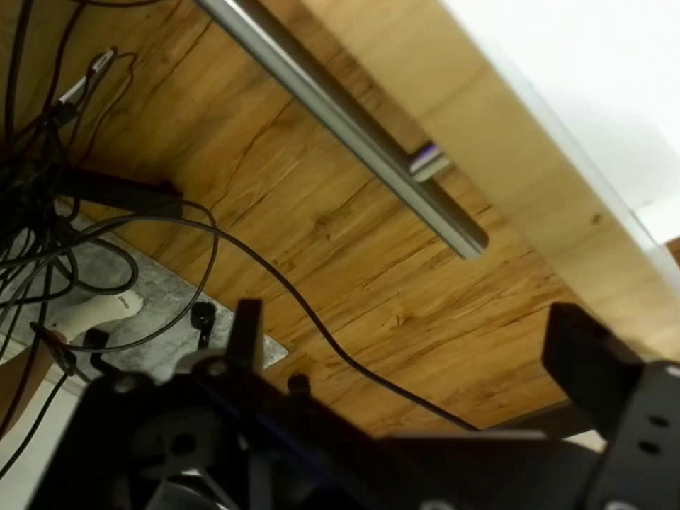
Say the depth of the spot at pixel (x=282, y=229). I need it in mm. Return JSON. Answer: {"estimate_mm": 1192}
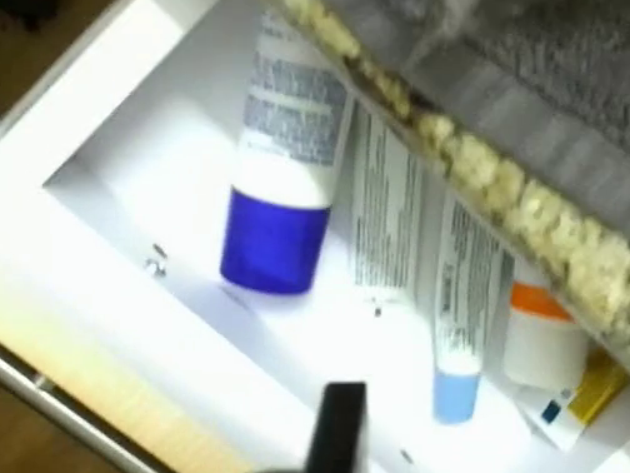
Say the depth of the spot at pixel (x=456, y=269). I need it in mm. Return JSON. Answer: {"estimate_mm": 333}
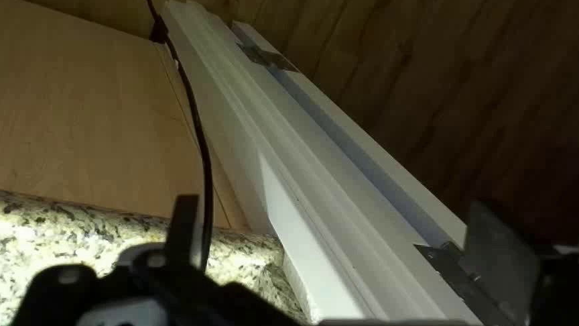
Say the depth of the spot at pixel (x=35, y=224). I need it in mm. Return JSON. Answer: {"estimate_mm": 366}
